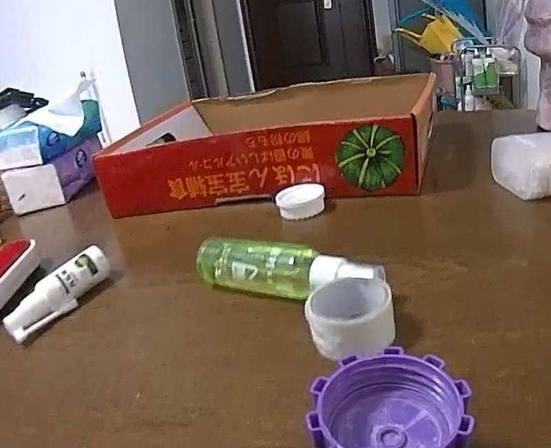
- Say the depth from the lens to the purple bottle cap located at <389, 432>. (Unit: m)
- Maybe 0.15 m.
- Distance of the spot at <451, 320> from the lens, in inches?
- About 11 in from the camera.
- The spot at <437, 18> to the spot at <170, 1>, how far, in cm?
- ~193 cm
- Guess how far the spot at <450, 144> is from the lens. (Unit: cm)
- Estimated at 57 cm.
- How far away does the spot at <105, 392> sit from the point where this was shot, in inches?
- Its depth is about 11 in.
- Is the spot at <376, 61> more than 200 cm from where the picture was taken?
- Yes.
